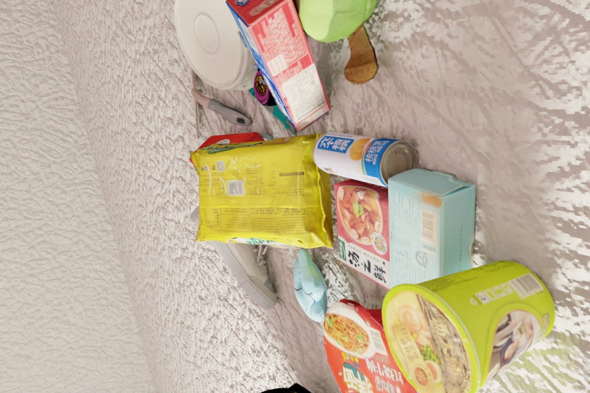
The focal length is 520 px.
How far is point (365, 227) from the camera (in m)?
0.625
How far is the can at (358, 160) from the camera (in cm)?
61.5
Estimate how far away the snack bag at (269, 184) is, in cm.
75.3
